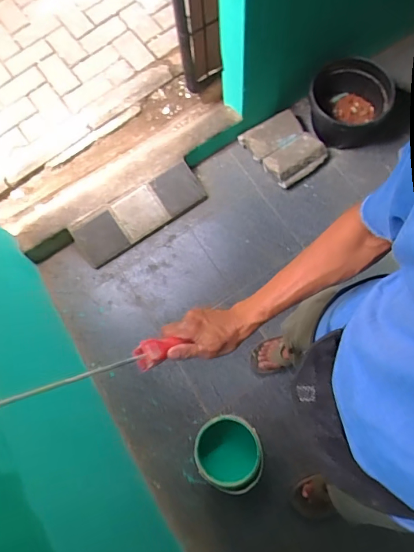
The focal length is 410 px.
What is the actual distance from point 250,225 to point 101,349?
28.18 inches

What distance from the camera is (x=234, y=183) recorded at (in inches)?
63.10

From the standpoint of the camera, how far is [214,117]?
1543 mm

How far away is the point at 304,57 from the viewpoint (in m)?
1.513

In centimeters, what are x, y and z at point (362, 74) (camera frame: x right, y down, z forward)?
(58.6, -75.9, 153.2)

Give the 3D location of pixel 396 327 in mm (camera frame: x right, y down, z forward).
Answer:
(190, 51, 406)

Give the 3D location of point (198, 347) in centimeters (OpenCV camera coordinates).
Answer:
(-1.2, 9.8, 55.4)

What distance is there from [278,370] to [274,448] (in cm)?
24.9

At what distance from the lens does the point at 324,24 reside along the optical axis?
4.699 feet

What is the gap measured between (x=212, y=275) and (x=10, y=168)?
3.101 feet

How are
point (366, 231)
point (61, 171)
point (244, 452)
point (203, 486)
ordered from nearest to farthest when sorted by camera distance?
point (366, 231)
point (244, 452)
point (203, 486)
point (61, 171)

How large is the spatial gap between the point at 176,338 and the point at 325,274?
21.8 centimetres

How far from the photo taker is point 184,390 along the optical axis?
138.3 cm

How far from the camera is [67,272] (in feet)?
4.983

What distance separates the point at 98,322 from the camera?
1481 mm

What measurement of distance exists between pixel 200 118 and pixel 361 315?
4.571ft

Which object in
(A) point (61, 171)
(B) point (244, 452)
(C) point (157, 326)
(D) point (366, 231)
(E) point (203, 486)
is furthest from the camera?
(A) point (61, 171)

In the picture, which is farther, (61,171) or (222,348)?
(61,171)

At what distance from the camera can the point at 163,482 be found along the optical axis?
1.285m

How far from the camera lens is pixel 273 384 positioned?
1363mm

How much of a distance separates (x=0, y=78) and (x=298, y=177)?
1.354 metres

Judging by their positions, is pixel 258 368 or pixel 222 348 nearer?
pixel 222 348
